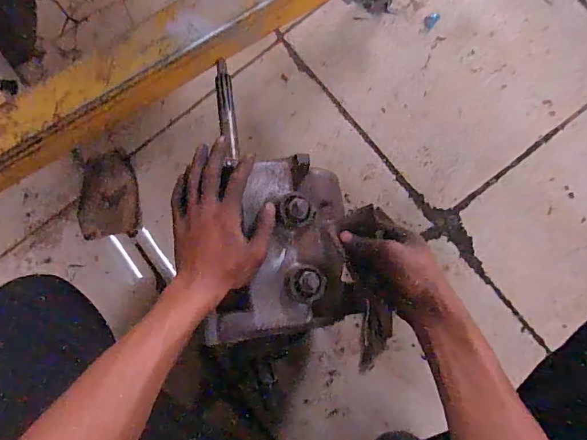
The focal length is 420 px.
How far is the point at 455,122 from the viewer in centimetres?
67.3

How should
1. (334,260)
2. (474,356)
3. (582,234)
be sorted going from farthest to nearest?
(582,234)
(334,260)
(474,356)

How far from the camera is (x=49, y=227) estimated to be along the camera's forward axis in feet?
2.270

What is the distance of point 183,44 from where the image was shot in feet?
1.787

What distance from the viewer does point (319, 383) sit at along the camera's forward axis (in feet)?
2.087

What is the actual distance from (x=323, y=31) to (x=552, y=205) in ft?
1.499

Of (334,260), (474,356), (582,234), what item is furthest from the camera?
(582,234)

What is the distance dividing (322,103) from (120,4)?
0.408 meters

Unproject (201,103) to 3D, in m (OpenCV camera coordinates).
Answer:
(-0.159, -0.201, 0.712)

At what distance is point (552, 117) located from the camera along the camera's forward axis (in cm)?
67.2

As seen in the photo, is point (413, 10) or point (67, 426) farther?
point (413, 10)

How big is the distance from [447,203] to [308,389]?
1.160ft

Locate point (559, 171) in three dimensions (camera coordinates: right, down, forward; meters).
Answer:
(0.403, -0.074, 0.664)

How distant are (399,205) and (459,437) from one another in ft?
1.216

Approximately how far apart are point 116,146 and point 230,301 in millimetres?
400

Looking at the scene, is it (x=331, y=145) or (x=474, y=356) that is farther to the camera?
(x=331, y=145)

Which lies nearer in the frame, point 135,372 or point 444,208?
point 135,372

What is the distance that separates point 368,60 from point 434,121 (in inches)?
5.87

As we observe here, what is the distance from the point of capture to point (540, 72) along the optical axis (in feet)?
2.221

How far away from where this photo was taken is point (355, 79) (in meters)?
0.702

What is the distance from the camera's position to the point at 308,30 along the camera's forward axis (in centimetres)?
71.4

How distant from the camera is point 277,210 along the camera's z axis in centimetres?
46.1

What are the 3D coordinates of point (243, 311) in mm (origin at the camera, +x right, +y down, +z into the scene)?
(-54, 98, 444)
